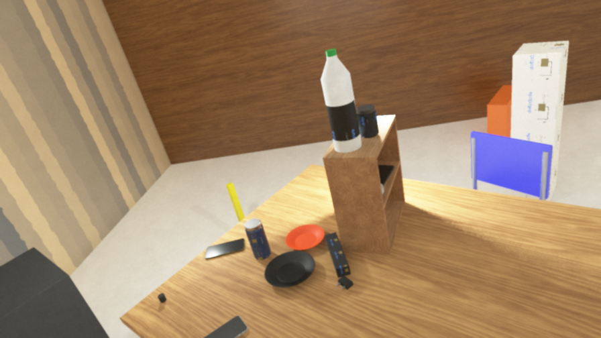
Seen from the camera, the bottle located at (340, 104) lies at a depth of 4 ft.
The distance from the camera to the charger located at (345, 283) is 4 ft.
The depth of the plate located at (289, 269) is 4 ft.
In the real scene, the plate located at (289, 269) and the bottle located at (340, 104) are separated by 2 ft, point to point.
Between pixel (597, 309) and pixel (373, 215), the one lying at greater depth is pixel (373, 215).
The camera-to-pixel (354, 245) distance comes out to 4 ft.
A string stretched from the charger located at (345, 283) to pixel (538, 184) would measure 5 ft.
